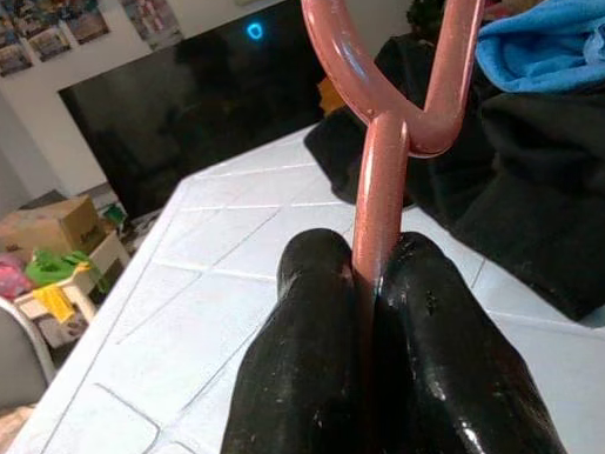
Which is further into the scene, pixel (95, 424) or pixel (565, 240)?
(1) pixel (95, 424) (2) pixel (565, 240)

1

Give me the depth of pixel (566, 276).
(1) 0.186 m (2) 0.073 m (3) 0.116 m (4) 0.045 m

1

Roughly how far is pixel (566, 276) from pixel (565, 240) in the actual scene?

0.016 m

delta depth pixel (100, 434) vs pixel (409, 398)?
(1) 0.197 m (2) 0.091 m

1

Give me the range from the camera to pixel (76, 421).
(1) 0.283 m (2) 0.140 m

1

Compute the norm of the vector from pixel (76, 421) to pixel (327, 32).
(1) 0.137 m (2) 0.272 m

2

